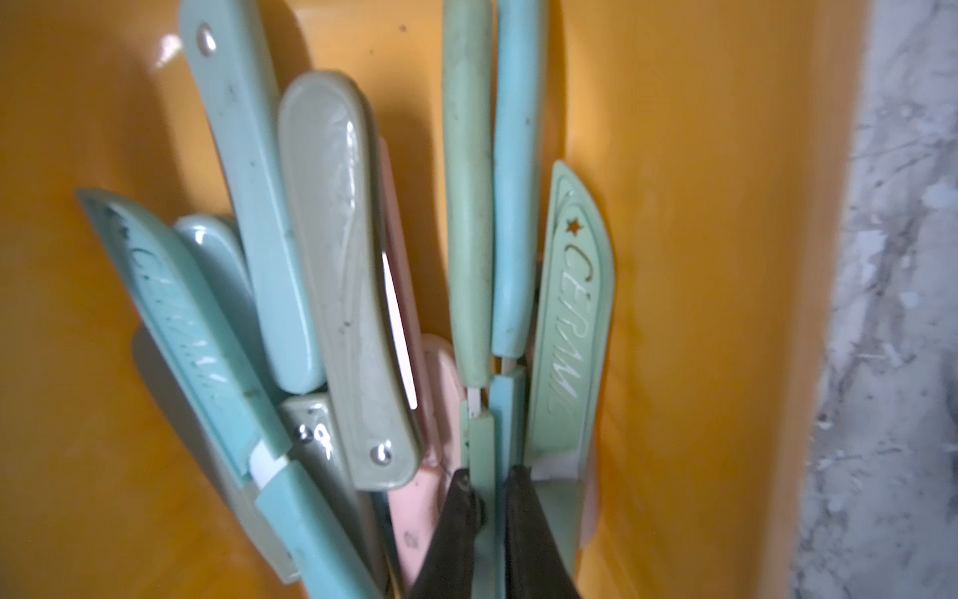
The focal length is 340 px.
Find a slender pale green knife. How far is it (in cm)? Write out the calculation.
Position in the image: (577, 290)
Edges: (533, 364), (602, 371)
Size in pixels = sqrt((602 - 533)**2 + (371 - 364)**2) = 69 px
Physical size ~ 1.9 cm
Depth = focal length * physical size / size in pixels = 340 * 1.9 / 69 = 9.4 cm
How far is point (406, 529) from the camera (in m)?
0.100
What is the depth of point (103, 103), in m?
0.087
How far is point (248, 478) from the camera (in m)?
0.094
